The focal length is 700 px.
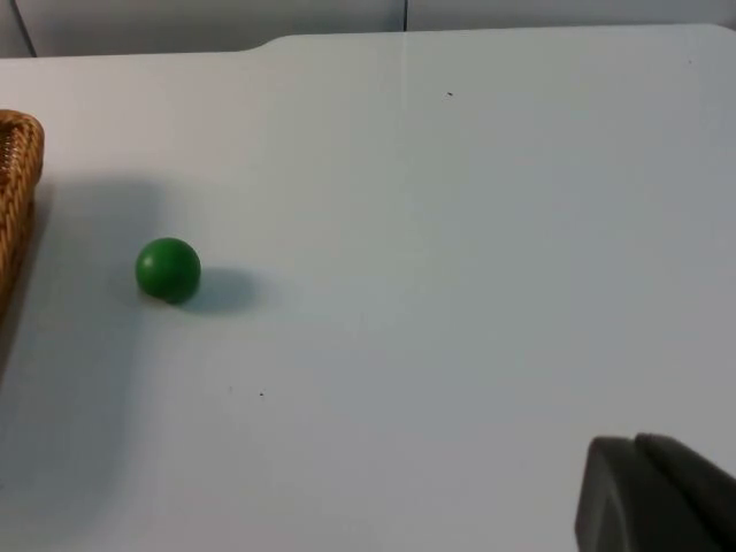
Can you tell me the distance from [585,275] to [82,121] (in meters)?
0.456

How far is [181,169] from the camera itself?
59.1 cm

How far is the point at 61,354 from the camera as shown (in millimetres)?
462

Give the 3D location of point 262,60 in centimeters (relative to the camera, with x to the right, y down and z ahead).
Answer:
(-10.4, -23.7, 70.7)

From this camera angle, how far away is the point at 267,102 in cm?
65.6

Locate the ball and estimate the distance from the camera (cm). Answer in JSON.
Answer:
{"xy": [168, 270], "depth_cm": 46.2}

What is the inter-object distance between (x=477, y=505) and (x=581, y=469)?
0.215ft

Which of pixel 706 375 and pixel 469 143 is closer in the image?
pixel 706 375

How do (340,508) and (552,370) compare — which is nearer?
(340,508)

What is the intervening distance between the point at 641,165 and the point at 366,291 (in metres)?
0.272

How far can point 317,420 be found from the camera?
16.84 inches

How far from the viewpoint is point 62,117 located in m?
0.638

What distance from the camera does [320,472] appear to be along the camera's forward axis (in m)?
0.404

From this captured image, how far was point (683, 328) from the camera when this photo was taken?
476 mm

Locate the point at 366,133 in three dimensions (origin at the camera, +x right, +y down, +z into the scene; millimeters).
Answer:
(0, -145, 625)

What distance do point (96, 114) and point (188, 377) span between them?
0.320 metres

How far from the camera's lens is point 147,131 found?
0.626 m
